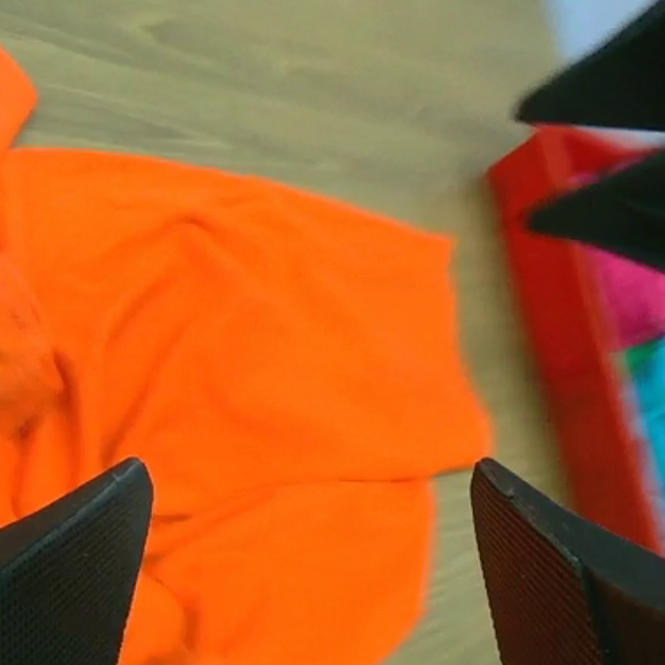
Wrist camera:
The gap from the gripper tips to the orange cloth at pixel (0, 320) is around 19.9cm.
